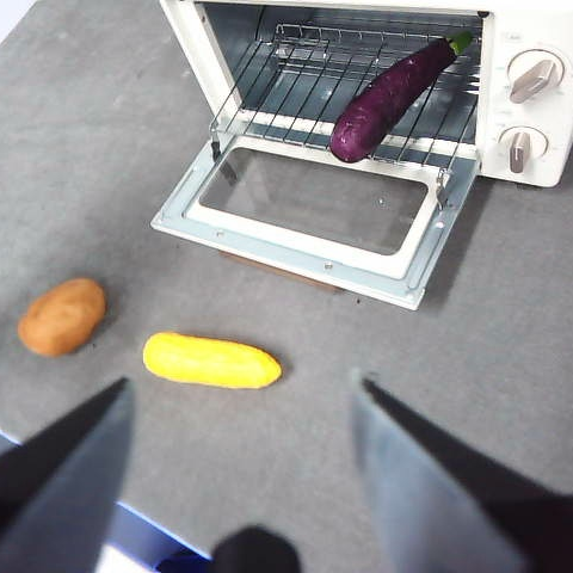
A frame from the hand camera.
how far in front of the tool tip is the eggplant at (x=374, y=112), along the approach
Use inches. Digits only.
14.6
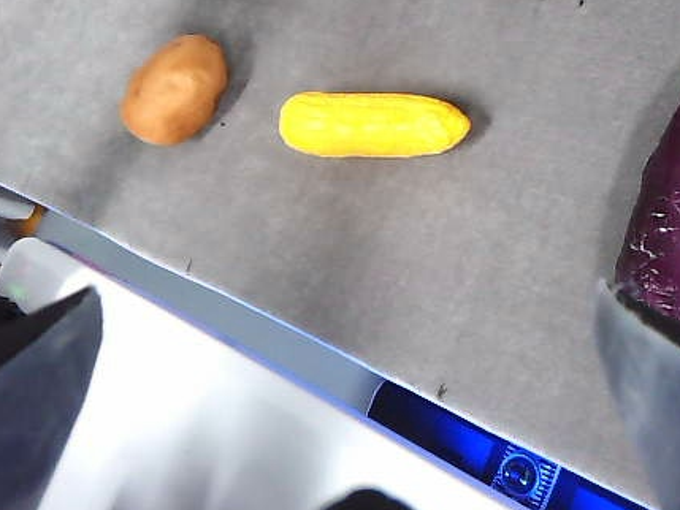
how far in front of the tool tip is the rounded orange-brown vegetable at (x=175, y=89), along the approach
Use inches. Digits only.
16.0
